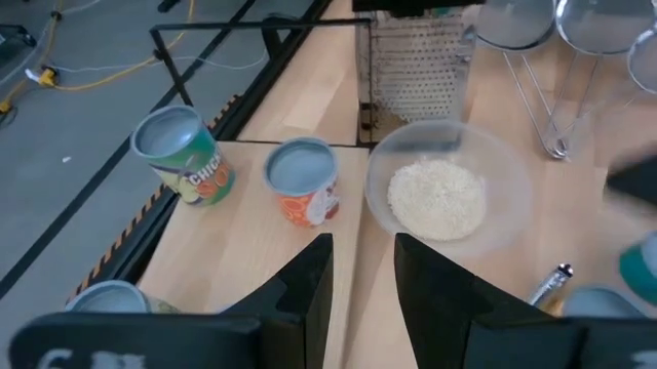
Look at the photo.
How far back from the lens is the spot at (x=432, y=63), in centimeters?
31.7 cm.
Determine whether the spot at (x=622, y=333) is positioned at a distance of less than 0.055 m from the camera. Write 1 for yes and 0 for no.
1
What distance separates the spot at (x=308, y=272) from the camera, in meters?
0.076 m.
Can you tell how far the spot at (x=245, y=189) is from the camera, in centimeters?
35.7 cm.
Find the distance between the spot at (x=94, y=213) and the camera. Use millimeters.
1562 mm.
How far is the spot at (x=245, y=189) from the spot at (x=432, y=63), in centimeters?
22.8 cm.
